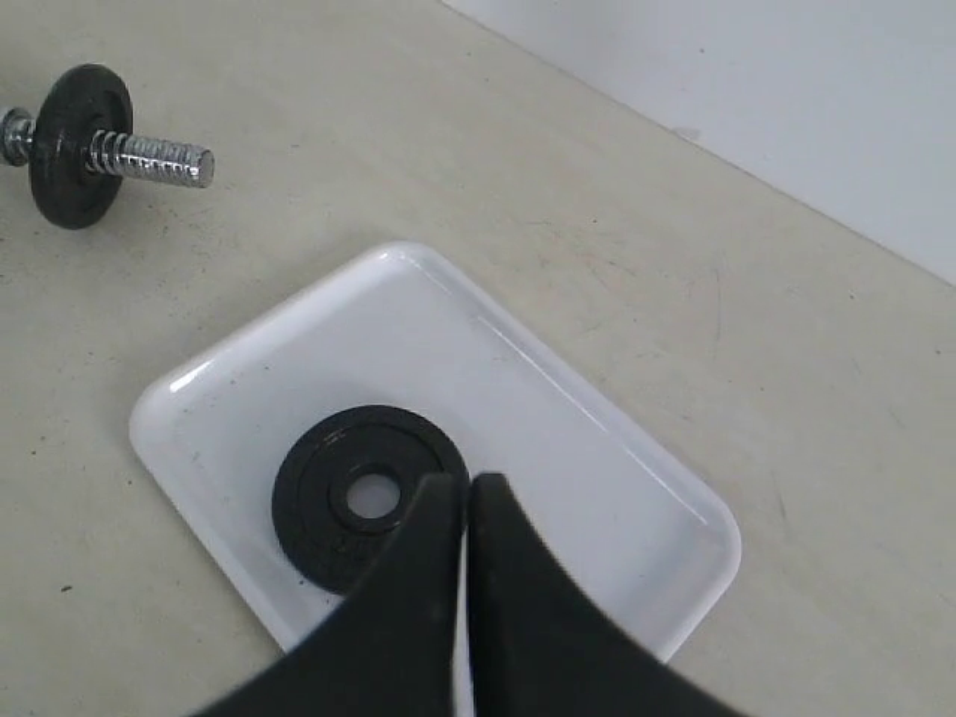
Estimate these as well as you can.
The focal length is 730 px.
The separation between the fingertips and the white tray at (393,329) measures 12.2 inches.
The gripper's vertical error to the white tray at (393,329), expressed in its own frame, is 3.0 inches down.
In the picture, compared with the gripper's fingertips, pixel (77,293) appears higher.
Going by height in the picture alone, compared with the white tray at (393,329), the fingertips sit lower.
